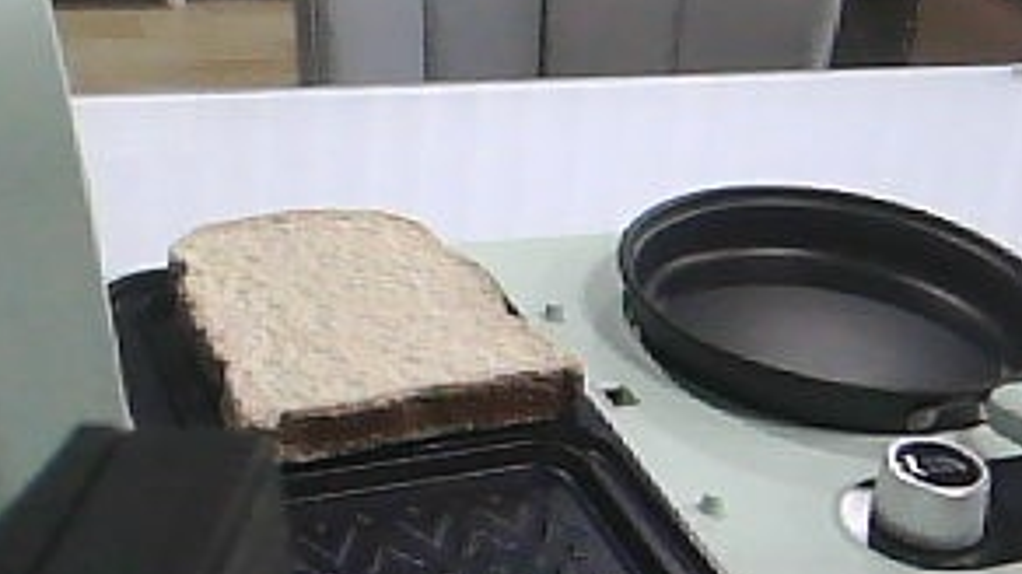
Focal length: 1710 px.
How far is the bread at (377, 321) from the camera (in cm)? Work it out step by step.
Physical size ≈ 10.1 cm
Endpoints: (203, 351), (507, 299)
Apparent size = √((507 - 203)² + (351 - 299)²) = 308 px
Depth = focal length × physical size / apparent size = 1710 × 10.1 / 308 = 56.1 cm
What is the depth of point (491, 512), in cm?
49.8
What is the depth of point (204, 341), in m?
0.535
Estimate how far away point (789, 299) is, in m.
0.662
